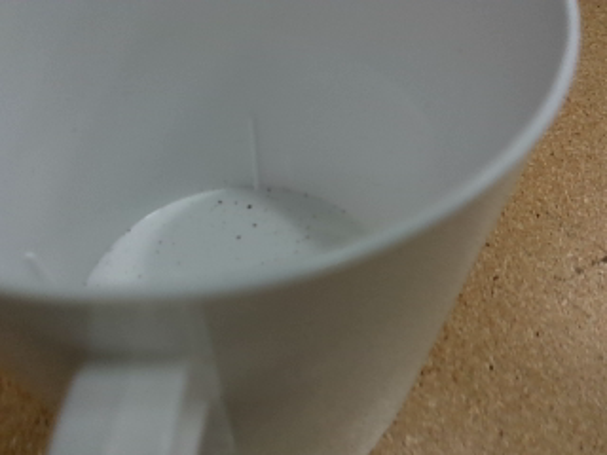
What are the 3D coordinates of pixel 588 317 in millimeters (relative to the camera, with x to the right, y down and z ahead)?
(103, 34, 219)

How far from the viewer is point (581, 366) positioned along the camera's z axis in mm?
208

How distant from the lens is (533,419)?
19.7cm

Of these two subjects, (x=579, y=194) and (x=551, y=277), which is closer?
(x=551, y=277)

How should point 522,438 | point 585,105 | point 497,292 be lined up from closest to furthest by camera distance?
point 522,438 < point 497,292 < point 585,105

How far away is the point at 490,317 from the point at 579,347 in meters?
0.032

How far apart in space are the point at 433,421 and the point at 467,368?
0.077 ft

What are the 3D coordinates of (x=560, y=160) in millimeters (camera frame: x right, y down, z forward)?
(111, -30, 262)

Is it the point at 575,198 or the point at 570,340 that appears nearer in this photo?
the point at 570,340

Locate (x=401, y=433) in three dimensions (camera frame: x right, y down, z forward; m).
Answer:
(0.029, 0.069, 0.194)

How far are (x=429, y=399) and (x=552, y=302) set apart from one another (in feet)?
0.208

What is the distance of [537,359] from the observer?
0.687ft

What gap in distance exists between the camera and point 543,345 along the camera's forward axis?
21.2cm

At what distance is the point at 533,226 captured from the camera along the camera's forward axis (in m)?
0.242

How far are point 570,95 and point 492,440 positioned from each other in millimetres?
175

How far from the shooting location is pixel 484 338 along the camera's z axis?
0.213 meters

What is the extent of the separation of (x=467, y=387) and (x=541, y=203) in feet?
0.298

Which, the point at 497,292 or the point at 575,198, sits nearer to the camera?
the point at 497,292

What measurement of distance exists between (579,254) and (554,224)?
1.6 centimetres

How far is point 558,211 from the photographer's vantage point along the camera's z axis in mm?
246

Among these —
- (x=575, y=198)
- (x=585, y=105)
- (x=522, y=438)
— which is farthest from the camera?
(x=585, y=105)

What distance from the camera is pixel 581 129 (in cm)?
27.2

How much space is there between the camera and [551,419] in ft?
0.647
